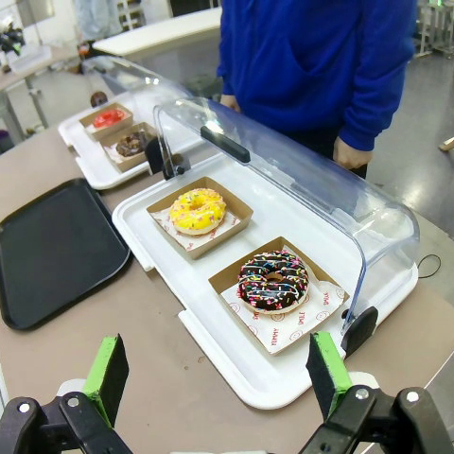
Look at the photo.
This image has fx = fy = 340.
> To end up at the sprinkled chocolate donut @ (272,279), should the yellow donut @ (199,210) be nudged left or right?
right
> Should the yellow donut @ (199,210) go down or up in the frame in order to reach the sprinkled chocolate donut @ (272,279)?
down
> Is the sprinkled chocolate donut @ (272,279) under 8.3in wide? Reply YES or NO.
YES.
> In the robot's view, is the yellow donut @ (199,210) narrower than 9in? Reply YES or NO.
YES.
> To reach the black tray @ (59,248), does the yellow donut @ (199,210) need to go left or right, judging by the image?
left
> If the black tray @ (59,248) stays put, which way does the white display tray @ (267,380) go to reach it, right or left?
left
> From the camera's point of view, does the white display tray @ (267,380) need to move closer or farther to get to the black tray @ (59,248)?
farther
